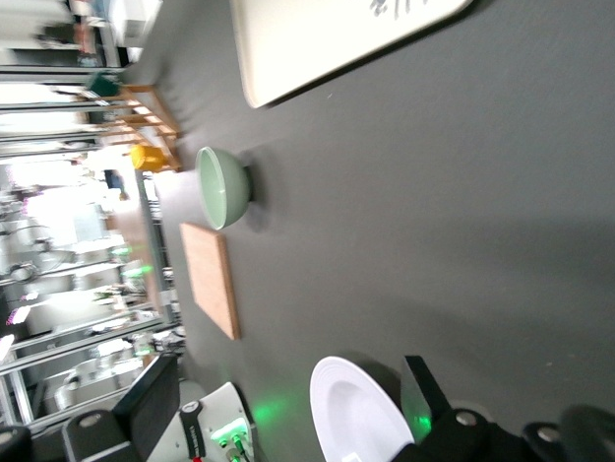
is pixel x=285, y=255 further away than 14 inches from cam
Yep
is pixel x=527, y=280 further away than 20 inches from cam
Nope
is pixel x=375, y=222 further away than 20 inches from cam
Nope
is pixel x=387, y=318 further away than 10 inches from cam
Yep
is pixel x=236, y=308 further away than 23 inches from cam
Yep
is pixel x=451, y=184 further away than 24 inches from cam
Nope
